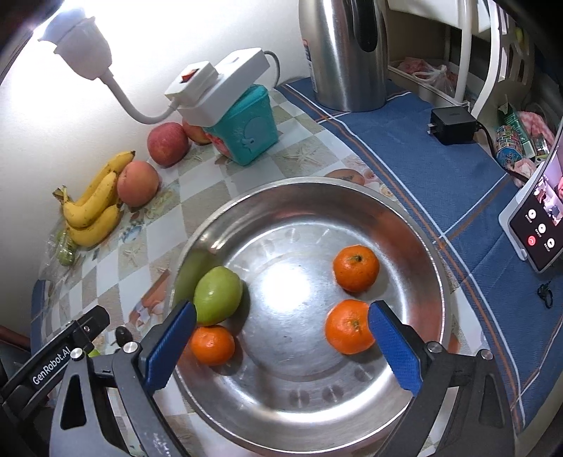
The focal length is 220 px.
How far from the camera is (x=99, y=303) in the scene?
0.769 feet

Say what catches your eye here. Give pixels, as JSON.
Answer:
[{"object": "phone", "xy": [538, 225]}]

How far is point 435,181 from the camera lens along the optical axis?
7.53 inches

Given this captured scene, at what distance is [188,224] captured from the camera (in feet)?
0.807

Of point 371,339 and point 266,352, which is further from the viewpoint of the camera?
point 266,352

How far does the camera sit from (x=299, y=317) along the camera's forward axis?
0.173m

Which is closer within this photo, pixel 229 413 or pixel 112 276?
pixel 229 413

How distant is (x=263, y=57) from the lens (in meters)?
0.180

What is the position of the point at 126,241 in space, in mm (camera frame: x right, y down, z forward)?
(-234, 0, 268)

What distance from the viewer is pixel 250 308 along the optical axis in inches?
7.36

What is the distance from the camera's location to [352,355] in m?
0.148

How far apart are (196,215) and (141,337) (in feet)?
0.541

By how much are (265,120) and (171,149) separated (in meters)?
0.165

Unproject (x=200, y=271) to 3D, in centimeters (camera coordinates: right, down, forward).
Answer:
(-7.6, 2.8, 19.6)

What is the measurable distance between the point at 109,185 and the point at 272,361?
0.348 m

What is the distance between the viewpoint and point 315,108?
0.966ft

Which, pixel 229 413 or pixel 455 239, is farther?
pixel 455 239

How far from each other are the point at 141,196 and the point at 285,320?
26.9 centimetres
